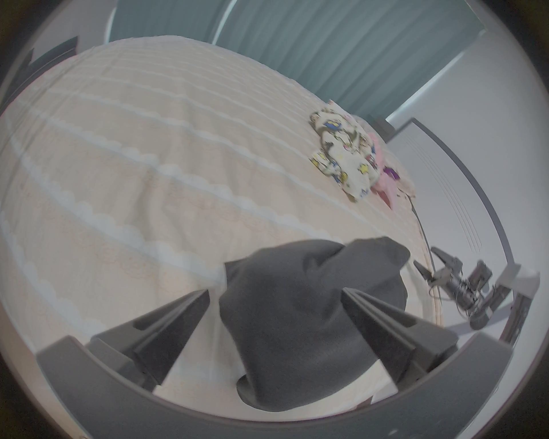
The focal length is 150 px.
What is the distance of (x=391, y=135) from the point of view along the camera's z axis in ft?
3.207

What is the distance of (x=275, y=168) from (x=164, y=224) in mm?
157

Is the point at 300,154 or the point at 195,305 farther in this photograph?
the point at 300,154

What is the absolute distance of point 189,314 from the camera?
67 millimetres

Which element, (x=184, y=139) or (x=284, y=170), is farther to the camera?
(x=284, y=170)

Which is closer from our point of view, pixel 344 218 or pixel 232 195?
pixel 232 195

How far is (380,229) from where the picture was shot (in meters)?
0.315

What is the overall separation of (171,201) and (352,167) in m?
0.300

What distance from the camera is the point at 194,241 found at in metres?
0.114

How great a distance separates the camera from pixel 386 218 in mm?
377

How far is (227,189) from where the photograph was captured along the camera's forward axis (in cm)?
15.2

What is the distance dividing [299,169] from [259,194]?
10.4cm

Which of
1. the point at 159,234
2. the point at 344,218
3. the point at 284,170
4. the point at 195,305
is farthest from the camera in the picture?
the point at 344,218

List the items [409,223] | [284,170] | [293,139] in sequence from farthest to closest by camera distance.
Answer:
[409,223] > [293,139] > [284,170]

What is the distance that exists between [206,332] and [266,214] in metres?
0.125

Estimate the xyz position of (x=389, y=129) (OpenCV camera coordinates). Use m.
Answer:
(1.063, -0.841, 1.022)

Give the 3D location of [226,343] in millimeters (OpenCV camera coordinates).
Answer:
(-36, 93, 89)

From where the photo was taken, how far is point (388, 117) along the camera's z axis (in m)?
1.100

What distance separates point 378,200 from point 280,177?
38.6 centimetres

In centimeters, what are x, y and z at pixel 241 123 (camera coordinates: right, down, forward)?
(-5.5, -16.2, 22.1)

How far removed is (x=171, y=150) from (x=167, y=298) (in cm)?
15.0

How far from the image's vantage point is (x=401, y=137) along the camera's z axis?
0.889 m

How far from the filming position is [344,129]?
0.339 meters
